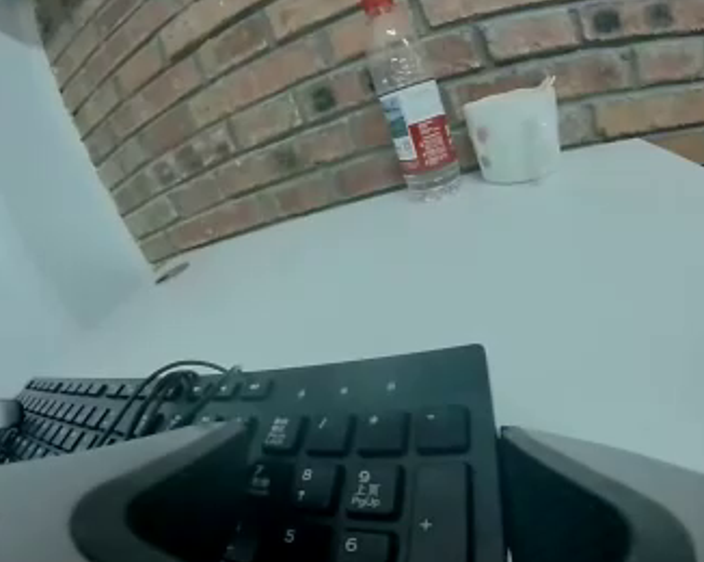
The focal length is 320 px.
Point (540, 184) appears at a camera distance of 28.8cm.
The camera sees point (65, 245) at a depth of 51.2cm.
The camera is separated from point (156, 83) by 43.5cm.
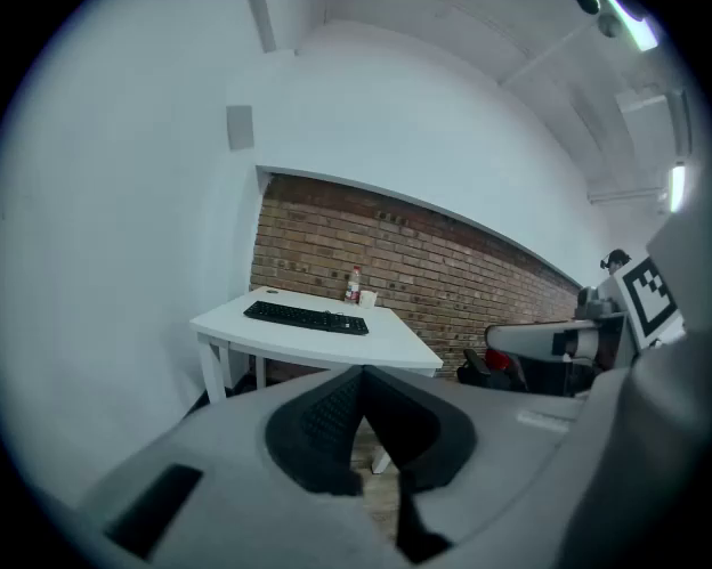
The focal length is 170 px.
Point (334, 339) appears at a camera distance of 53.4cm.
The camera sees point (302, 258) at a depth of 98.7cm.
The camera is separated from point (407, 211) by 102.3cm.
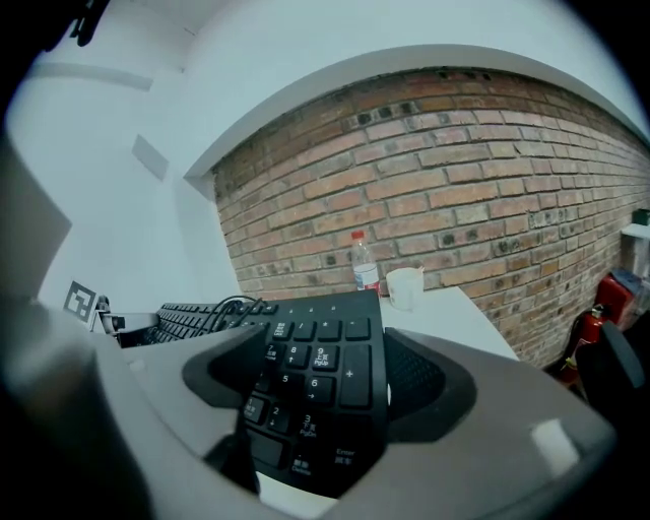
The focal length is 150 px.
Point (337, 263) appears at a camera distance of 50.2cm.
The camera sees point (250, 197) at a depth of 57.2cm.
The camera is separated from point (333, 247) by 49.6cm.
